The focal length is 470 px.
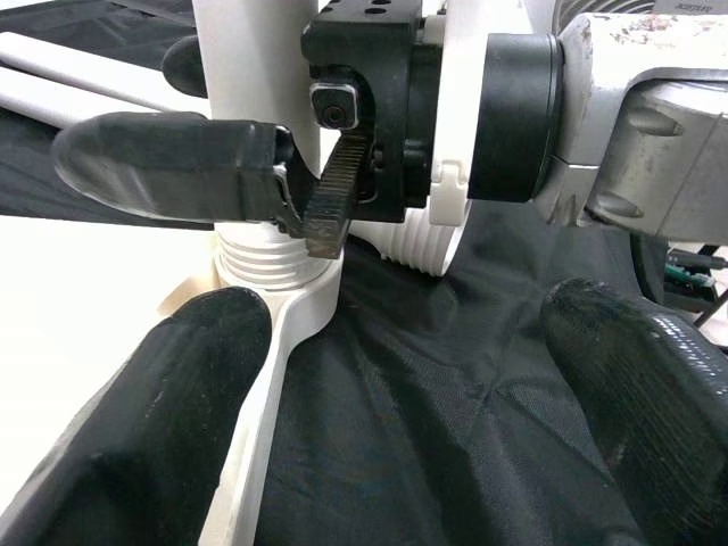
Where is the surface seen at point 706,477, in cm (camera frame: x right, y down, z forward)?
(4.2, 2.5, 5.7)

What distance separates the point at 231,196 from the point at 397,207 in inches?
1.77

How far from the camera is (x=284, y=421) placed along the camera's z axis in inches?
8.09

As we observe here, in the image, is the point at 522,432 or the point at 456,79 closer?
the point at 456,79

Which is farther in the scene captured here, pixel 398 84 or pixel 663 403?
pixel 398 84

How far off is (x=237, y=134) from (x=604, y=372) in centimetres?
8.9

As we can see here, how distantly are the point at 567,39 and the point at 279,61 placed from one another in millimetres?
78

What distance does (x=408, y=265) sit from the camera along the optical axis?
0.907 feet

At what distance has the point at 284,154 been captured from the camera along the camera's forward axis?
0.358 feet

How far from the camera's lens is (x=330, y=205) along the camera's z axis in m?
0.11

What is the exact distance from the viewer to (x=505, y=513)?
0.608ft

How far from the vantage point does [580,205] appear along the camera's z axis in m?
0.12

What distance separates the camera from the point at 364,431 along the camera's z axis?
20.6 cm

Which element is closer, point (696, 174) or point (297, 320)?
point (696, 174)

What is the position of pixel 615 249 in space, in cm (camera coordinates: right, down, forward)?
(17.0, -1.5, 31.3)

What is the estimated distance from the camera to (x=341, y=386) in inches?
8.69

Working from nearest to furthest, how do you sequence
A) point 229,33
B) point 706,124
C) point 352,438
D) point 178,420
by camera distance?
point 178,420 → point 706,124 → point 229,33 → point 352,438

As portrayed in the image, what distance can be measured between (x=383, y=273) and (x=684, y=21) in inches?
7.56

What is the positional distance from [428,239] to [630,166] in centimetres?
14.6

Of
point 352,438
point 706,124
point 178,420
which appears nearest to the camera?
point 178,420

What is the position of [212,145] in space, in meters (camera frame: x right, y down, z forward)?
(-0.034, -0.029, 0.106)

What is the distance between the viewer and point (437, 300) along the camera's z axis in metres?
0.26

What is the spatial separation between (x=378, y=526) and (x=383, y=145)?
143 mm
